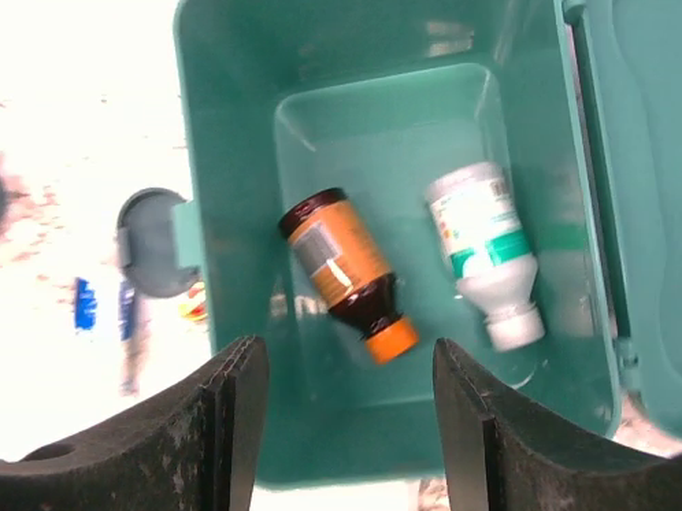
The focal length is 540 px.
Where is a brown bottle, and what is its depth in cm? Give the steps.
Location: (344, 263)
Edges: (305, 199), (398, 354)
Span in the image = √((398 - 305)² + (354 - 199)²) = 181 px
Real span ≈ 9.9 cm
Depth = focal length × real span / span in the image = 540 × 9.9 / 181 = 29.5 cm
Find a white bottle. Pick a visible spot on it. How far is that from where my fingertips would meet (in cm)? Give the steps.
Where the fingertips would meet: at (347, 351), depth ≈ 14.9 cm
White bottle: at (488, 252), depth ≈ 28.1 cm
Forward = object depth - fingertip depth = 28.1 - 14.9 = 13.2 cm
Right of the fingertips ≈ 6.8 cm
Down from the fingertips ≈ -3.4 cm
Total distance = √(forward² + right² + down²) = √(13.2² + 6.8² + (-3.4)²) = 15.2 cm
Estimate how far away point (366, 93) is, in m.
0.337
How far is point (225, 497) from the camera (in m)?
0.103
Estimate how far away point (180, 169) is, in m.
0.354
